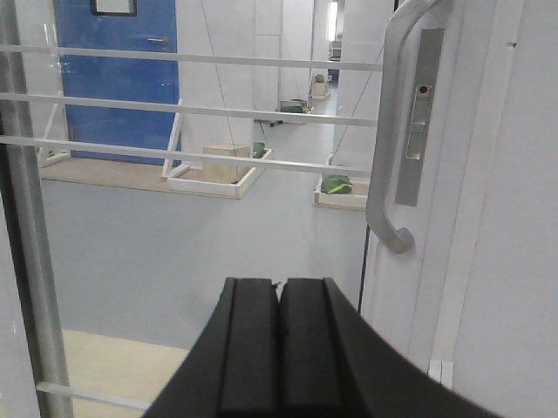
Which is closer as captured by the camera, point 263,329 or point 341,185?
point 263,329

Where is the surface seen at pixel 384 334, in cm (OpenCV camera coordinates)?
(14.7, 19.1, 59.5)

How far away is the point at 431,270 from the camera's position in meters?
0.56

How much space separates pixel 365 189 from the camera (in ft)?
1.86

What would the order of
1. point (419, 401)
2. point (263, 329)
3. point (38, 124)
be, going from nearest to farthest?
point (419, 401) < point (263, 329) < point (38, 124)

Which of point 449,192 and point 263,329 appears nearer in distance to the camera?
point 263,329

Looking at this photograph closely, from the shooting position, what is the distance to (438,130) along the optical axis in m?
0.50

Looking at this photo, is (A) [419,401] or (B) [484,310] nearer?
(A) [419,401]

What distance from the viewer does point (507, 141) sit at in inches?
19.67

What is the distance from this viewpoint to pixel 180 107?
0.60m

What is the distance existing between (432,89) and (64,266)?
24.74 inches

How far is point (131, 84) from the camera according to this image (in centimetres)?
61.5

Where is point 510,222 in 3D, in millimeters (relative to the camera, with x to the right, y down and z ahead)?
(281, 32, 526)

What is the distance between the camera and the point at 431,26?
0.48 meters

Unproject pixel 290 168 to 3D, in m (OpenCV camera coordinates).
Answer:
(0.017, -0.035, 0.553)

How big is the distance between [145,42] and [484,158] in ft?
1.50

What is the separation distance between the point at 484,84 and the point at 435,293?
267 mm

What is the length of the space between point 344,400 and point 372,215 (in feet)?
1.56

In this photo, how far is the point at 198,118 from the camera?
596 mm

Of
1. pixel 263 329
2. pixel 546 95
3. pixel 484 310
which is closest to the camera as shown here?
pixel 263 329

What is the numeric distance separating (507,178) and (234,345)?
1.676ft

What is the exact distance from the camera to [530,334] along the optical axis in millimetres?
566

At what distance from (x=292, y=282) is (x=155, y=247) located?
578 millimetres
